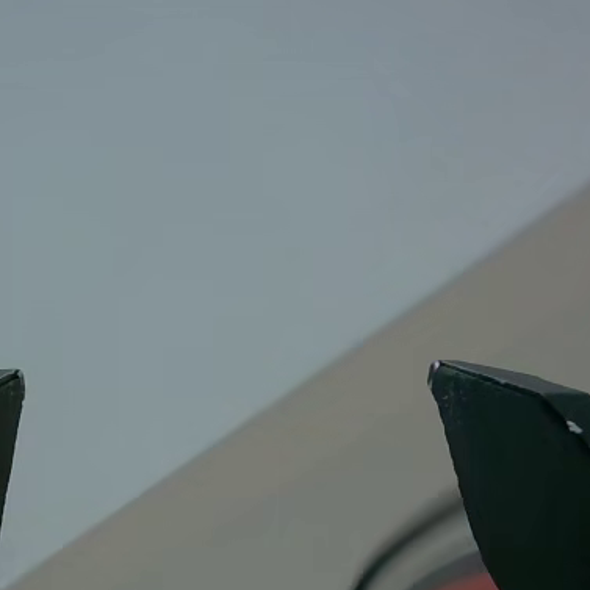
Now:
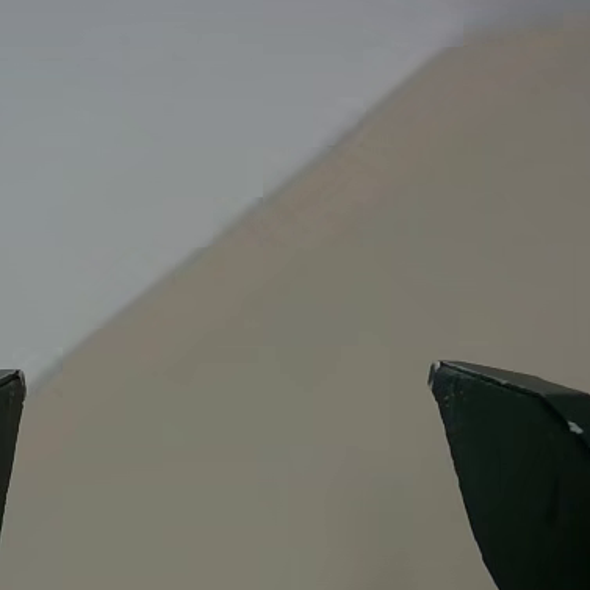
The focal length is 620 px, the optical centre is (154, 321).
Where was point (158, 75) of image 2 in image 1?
[413, 105]
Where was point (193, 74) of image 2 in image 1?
[451, 101]
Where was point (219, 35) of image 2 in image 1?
[484, 58]
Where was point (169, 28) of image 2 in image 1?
[428, 56]
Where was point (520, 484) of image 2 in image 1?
on the gripper
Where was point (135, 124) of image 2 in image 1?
[384, 156]
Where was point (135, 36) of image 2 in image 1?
[390, 67]
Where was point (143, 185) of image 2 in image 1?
[389, 217]
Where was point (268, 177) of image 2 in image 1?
[533, 208]
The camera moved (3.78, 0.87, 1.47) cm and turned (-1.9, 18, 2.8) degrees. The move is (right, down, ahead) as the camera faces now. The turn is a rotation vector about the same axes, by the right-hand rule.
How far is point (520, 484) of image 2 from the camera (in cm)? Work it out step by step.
Match in image 1: it moves with the camera, so can't triangulate
Estimated depth ~ 7.9 cm
